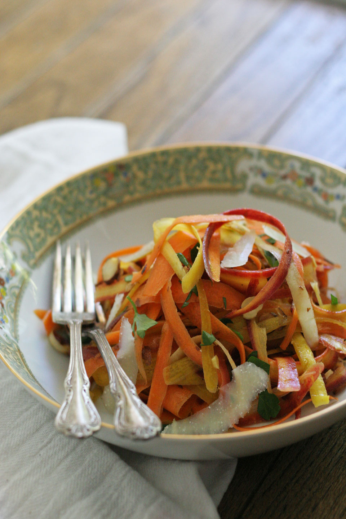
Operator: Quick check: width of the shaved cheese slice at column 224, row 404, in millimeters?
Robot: 22 mm
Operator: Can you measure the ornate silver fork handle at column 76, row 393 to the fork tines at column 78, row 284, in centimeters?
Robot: 15.0 cm
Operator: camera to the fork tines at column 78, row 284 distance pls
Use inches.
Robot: 22.3 in
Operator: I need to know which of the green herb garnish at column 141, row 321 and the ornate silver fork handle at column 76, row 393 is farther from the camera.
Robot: The green herb garnish
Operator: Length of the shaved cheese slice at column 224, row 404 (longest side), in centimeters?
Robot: 7.7 cm
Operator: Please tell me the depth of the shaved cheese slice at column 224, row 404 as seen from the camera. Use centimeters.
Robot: 45.8 cm
